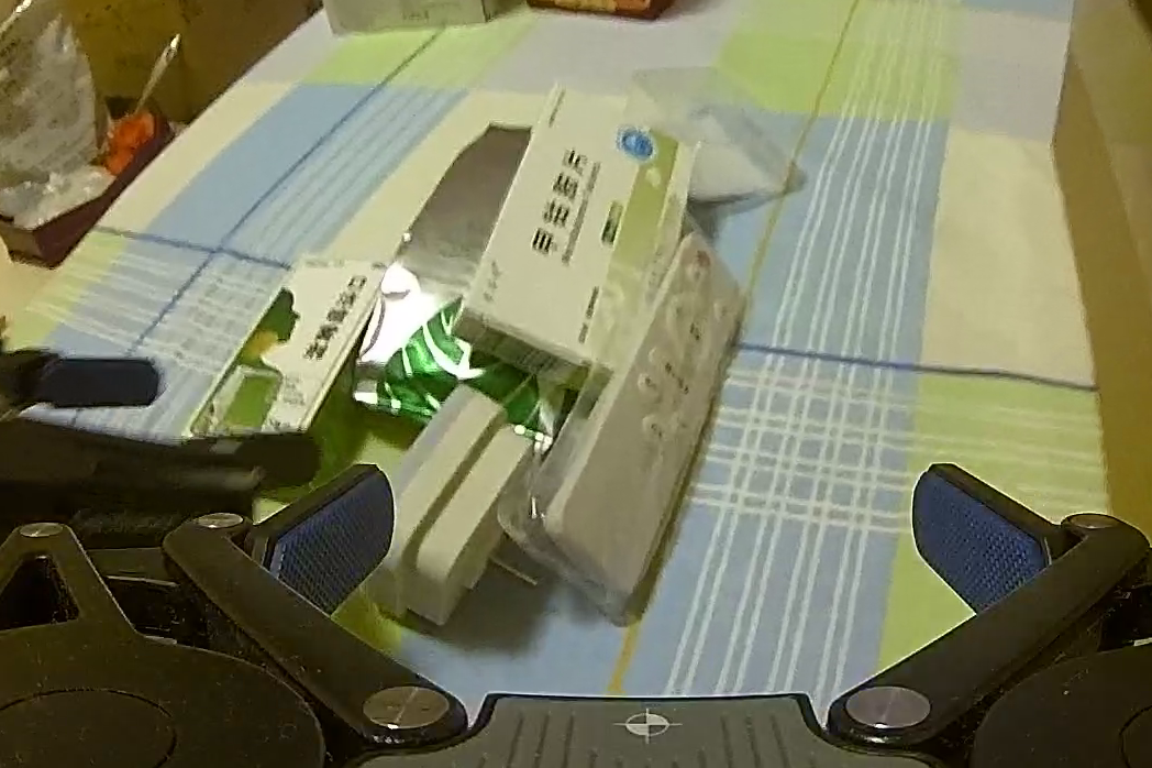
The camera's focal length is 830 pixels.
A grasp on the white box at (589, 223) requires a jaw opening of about 2.6 inches.
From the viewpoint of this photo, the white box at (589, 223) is 12.5 inches away.
